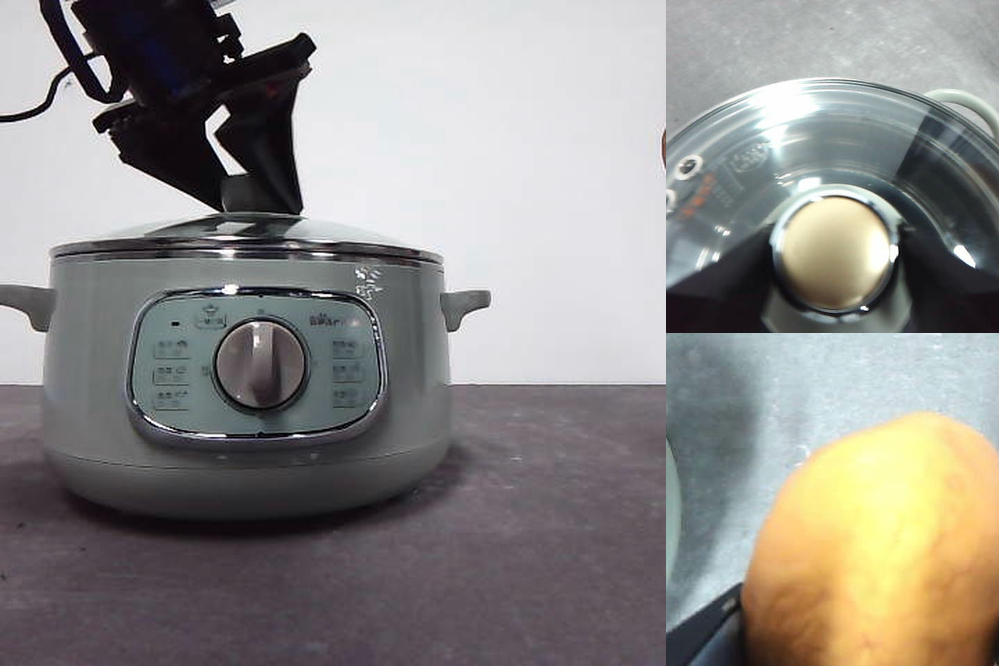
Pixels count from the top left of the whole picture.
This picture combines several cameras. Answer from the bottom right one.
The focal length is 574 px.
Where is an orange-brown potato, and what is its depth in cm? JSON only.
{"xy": [881, 578], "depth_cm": 9.6}
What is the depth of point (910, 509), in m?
0.099
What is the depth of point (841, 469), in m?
0.107
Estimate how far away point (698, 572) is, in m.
0.360
